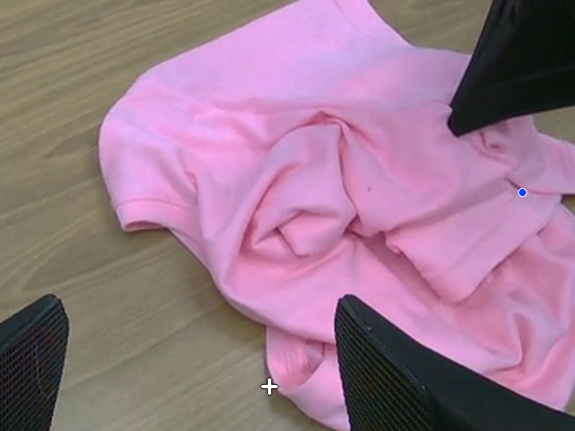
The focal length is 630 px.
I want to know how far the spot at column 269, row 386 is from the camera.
Roughly 35.1 centimetres.

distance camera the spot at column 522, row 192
Roughly 39.6 centimetres.

